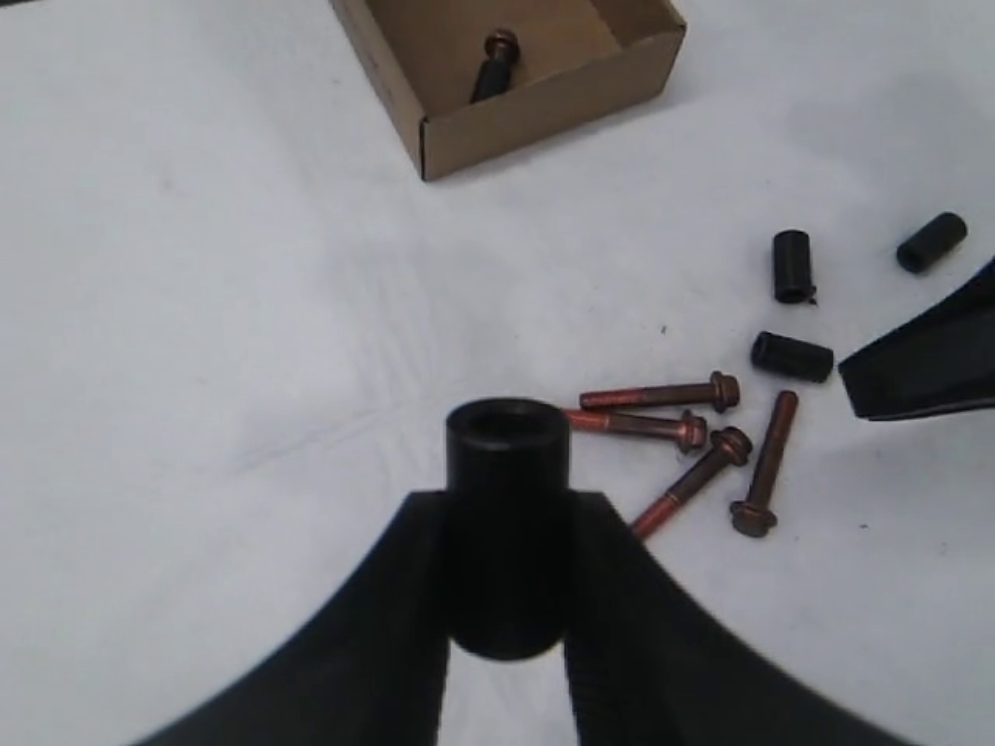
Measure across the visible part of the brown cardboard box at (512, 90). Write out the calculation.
True span ≈ 15.0 cm
Endpoints: (377, 90), (659, 90)
Span in the image = 659 - 377 = 282 px
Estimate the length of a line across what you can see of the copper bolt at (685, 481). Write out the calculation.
True span ≈ 6.1 cm
Endpoints: (636, 519), (746, 435)
Span in the image = √((746 - 636)² + (519 - 435)²) = 138 px
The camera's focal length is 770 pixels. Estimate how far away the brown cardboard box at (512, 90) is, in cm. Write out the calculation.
Distance = focal length · true span / span in the image = 770 · 15.0 / 282 = 41.0 cm
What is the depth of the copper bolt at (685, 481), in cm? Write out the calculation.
Distance = focal length · true span / span in the image = 770 · 6.1 / 138 = 34.0 cm
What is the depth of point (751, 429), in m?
0.354
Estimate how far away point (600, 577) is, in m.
0.089
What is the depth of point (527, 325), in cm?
36.5
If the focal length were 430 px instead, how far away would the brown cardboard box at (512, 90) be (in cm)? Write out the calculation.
Distance = focal length · true span / span in the image = 430 · 15.0 / 282 = 22.9 cm
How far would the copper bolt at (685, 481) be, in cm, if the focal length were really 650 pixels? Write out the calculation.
Distance = focal length · true span / span in the image = 650 · 6.1 / 138 = 28.7 cm
